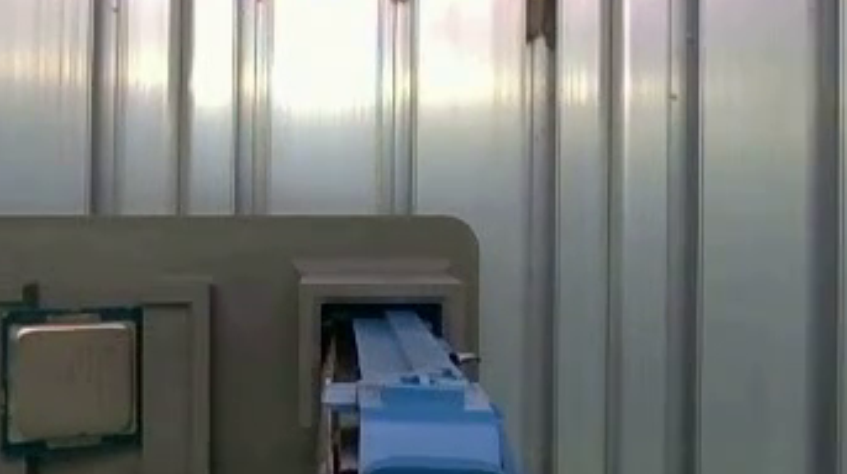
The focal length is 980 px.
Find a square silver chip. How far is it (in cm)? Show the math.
Pixel: (67, 364)
Endpoints: (69, 317), (73, 443)
Size in pixels = √((73 − 69)² + (443 − 317)²) = 126 px
Actual size ≈ 3.2 cm
Distance = focal length × actual size ÷ size in pixels = 980 × 3.2 ÷ 126 = 24.9 cm
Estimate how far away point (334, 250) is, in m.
0.264
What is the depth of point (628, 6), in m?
0.275
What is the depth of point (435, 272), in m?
0.253
